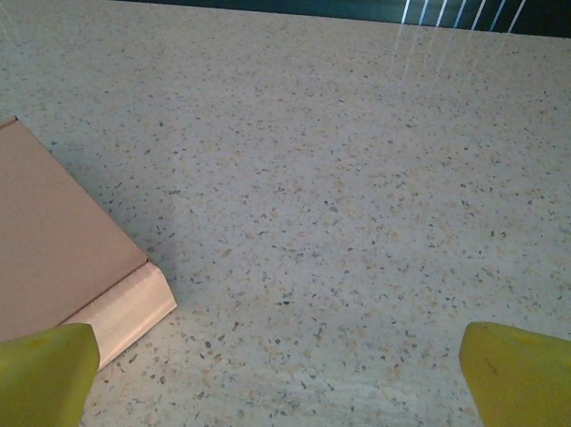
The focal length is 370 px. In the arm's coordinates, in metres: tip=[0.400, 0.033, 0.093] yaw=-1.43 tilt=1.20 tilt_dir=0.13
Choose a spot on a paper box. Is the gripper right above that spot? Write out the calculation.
Paper box: at (41, 249)
Spot straight below the gripper: (273, 419)
Error right in the picture ≈ -0.101 m
Error up in the picture ≈ 0.055 m
Picture right, in the arm's axes = (cos(yaw), sin(yaw)) = (cos(-1.43), sin(-1.43)) = (0.140, -0.990)
Picture up, in the arm's axes = (-sin(yaw), cos(yaw)) = (0.990, 0.140)
Move = error right × picture right + error up × picture up = -0.101 × (0.140, -0.990) + 0.055 × (0.990, 0.140) = (0.040, 0.108) m
Target = tip + move = (0.400, 0.033) + (0.040, 0.108) = (0.440, 0.141) m
Length of the move = √(0.040² + 0.108²) = 0.115 m
Lined up (within 0.02 m)? 0.115 ≥ 0.02, so no
